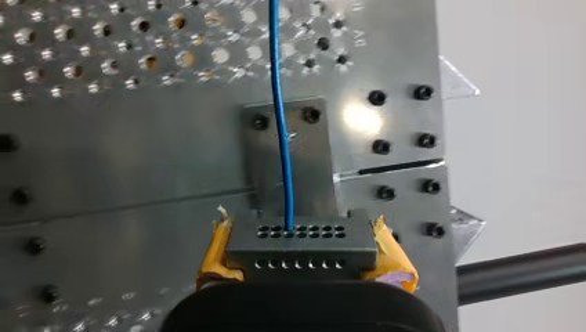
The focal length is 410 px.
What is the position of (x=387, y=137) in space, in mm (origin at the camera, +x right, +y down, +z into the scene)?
(58, -25, 260)

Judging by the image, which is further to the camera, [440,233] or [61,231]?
[440,233]

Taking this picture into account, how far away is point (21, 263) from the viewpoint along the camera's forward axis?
0.792 ft

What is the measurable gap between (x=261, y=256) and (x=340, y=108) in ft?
0.496

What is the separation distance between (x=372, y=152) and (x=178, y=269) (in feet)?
0.457

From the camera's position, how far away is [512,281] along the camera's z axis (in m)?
0.324

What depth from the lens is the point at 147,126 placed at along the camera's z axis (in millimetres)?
238

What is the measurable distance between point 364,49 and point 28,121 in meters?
0.194

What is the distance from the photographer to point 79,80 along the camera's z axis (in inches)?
9.02

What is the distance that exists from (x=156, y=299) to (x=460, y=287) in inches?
8.73

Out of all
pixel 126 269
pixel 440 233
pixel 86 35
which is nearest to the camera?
pixel 86 35

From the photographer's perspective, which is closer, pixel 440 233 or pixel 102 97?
pixel 102 97

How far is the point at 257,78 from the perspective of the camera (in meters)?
0.242

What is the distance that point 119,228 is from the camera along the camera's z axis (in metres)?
0.246

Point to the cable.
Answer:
(279, 118)

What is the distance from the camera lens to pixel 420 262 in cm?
27.7

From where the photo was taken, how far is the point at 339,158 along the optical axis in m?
0.258

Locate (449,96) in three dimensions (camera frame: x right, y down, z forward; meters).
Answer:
(0.103, -0.054, 0.277)
